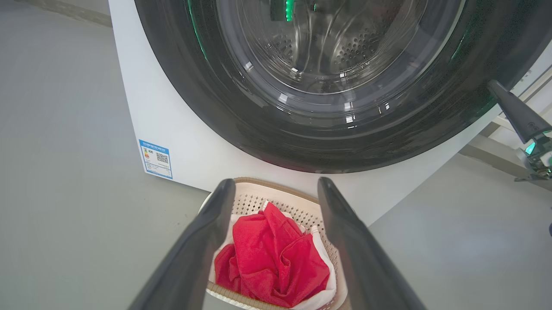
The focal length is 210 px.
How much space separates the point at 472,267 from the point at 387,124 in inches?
26.58

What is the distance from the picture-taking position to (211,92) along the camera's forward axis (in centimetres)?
31.3

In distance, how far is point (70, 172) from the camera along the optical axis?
0.525 meters

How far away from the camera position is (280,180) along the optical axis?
0.481 m

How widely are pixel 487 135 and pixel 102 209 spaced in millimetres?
1939

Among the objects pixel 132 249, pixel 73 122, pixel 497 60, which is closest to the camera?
pixel 497 60

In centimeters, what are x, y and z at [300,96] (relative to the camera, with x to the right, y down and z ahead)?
(4.2, -8.8, 35.7)

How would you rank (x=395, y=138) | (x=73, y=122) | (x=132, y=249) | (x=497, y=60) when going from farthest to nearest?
(x=73, y=122), (x=132, y=249), (x=395, y=138), (x=497, y=60)

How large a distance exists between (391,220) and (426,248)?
12.4 centimetres

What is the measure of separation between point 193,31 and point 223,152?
9.51 inches

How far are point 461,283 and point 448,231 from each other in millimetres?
179

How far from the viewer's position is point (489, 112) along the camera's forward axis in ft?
0.998

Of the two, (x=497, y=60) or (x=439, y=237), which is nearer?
(x=497, y=60)

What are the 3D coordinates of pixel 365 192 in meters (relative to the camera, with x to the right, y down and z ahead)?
(0.200, 0.098, 0.464)

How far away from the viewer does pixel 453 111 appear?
27.8cm

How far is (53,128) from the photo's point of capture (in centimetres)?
60.0

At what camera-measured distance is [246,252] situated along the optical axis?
0.409 meters

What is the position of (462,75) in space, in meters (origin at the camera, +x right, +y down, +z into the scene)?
(0.233, -0.090, 0.253)

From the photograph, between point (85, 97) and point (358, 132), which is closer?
point (358, 132)

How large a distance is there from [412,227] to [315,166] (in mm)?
533

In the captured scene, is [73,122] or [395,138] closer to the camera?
[395,138]

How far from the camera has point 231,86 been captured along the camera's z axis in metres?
0.318

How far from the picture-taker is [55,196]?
0.475 metres
